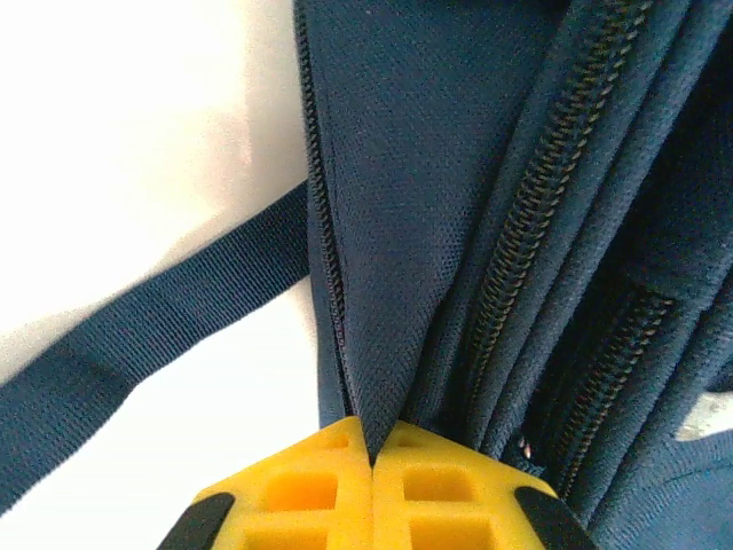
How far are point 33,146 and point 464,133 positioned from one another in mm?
105

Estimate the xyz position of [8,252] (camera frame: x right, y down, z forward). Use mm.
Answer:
(-92, -6, 114)

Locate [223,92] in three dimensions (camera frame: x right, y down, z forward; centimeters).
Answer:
(-3.9, -5.0, 12.2)

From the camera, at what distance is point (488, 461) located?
0.235 feet

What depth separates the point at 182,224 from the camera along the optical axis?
127 millimetres

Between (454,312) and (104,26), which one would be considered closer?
(454,312)

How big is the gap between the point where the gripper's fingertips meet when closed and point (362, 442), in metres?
0.02

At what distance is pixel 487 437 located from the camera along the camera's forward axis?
8.2cm

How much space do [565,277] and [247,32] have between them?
0.10 meters

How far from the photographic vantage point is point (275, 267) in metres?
0.14

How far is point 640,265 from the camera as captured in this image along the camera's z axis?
2.72 inches

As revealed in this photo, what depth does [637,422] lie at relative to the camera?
0.07 m

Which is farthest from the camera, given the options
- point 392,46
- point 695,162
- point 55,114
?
point 55,114

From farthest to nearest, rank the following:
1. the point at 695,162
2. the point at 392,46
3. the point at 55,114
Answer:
1. the point at 55,114
2. the point at 392,46
3. the point at 695,162

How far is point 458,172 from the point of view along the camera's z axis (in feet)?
0.26

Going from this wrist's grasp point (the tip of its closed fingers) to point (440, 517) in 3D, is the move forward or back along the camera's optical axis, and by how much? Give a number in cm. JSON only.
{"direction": "back", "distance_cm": 3.5}

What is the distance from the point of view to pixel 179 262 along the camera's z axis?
0.13 m

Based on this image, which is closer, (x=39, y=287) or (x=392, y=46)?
(x=392, y=46)

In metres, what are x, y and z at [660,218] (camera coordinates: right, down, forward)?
(0.044, -0.008, 0.067)

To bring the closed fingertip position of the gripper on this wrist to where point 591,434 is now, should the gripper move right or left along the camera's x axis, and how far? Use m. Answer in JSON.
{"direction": "right", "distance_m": 0.036}

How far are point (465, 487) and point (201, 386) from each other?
9.8 cm

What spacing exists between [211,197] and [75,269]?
41mm

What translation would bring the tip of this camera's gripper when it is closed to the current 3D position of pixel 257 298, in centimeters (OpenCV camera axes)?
(-3.5, -2.8, 4.3)

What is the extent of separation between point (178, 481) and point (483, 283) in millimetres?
125

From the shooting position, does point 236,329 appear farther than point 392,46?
Yes

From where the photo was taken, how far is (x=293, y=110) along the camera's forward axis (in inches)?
5.11

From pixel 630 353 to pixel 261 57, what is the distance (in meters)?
0.11
